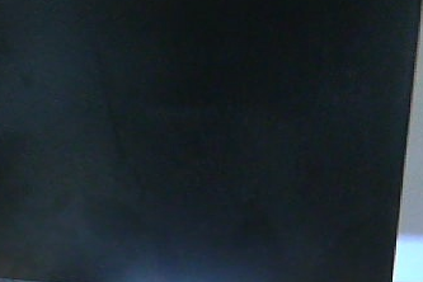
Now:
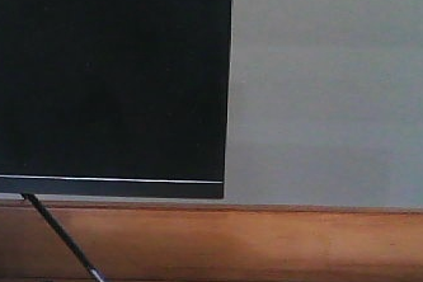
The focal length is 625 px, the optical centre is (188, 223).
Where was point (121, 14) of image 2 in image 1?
[280, 142]
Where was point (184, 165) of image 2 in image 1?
out of view
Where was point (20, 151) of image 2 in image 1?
[173, 271]
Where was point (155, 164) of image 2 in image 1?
out of view
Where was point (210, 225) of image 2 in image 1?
out of view
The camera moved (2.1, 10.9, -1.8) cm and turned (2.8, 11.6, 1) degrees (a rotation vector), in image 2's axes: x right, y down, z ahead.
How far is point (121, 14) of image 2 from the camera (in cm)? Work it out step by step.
Match in image 1: (280, 142)
Lens distortion: small
Without the rotation = (280, 142) rotated by (-2.8, -11.6, -1) degrees = (151, 173)
Shift in y = 173 - 14 = 159 px
Pixels from centre = 173 - 223 = -50 px
Depth = (focal length × move down - pixels from centre × move ahead) / shift = (625 × 10.9 - (-50) × (-1.8)) / 159 = (6812.5 - 90) / 159 = 6722.5 / 159 = 42.3 cm
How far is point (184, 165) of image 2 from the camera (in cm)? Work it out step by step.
Match in image 1: out of view, so can't triangulate
Depth ≈ 45.2 cm
